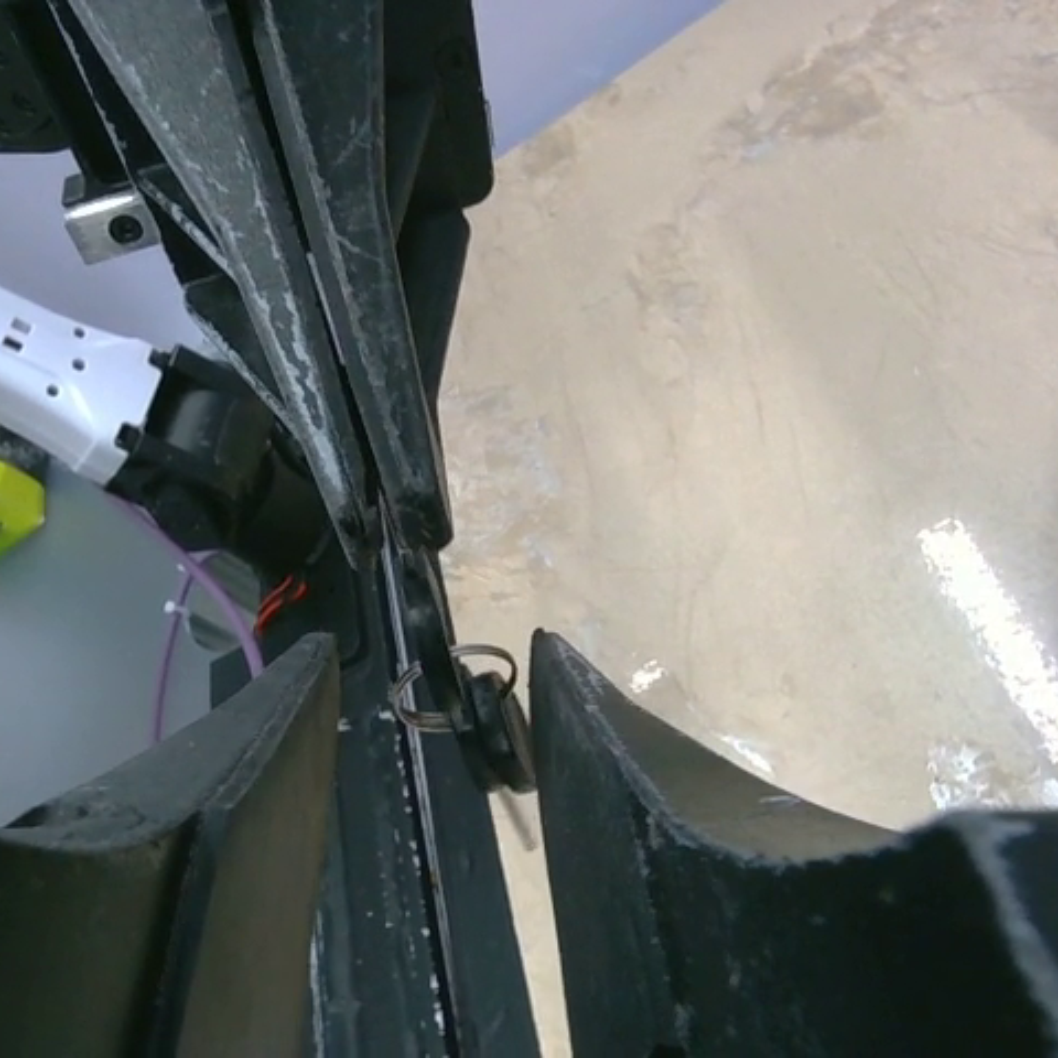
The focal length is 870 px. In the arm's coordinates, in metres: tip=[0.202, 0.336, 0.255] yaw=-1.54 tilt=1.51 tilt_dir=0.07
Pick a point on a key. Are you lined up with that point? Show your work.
Key: at (492, 730)
Going straight down, the gripper lands at: (790, 912)
Error right in the image: about 0.011 m (measured in the arm's xy plane; from this camera angle, the point appears left of the landing spot)
Error up in the image: about -0.018 m (measured in the arm's xy plane; from this camera angle, the point appears above the landing spot)
Image right, in the arm's axes = (cos(yaw), sin(yaw)) = (cos(-1.54), sin(-1.54)) = (0.031, -1.000)
Image up, in the arm's axes = (-sin(yaw), cos(yaw)) = (1.000, 0.031)
Move = error right * image right + error up * image up = 0.011 * (0.031, -1.000) + (-0.018) * (1.000, 0.031) = (-0.018, -0.012) m
New position = tip + move = (0.202, 0.336) + (-0.018, -0.012) = (0.184, 0.324) m
Length of the move = sqrt((-0.018)^2 + (-0.012)^2) = 0.022 m
Lined up (within 0.02 m)? 0.022 >= 0.02, so no
